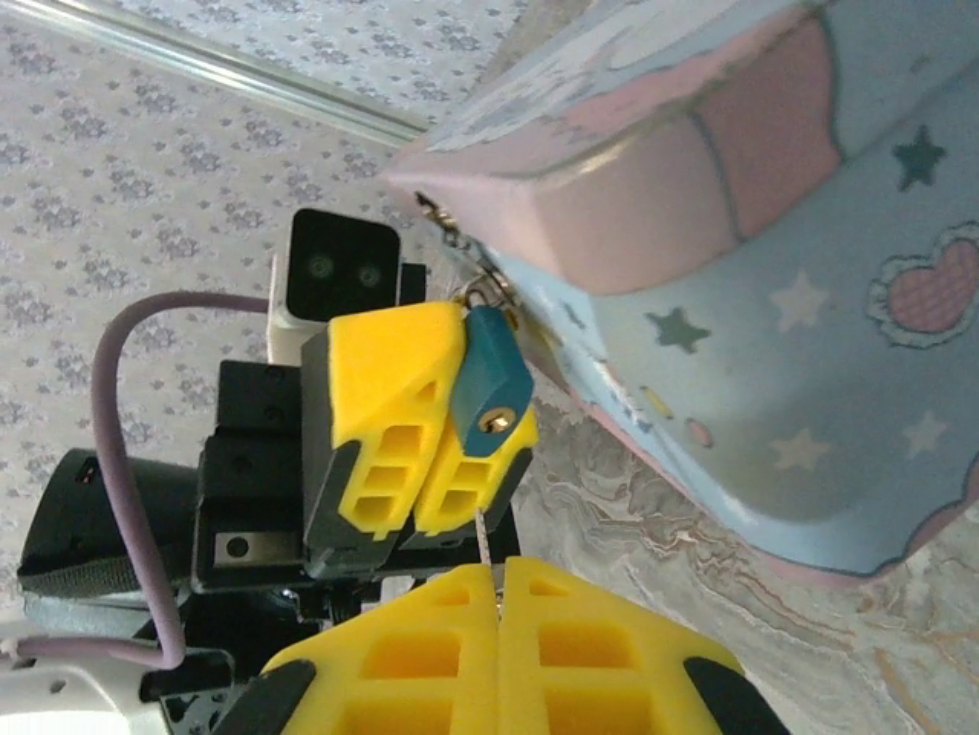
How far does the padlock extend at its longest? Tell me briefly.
1.3 in, roughly.

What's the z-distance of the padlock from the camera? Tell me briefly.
Close to 4.9 in.

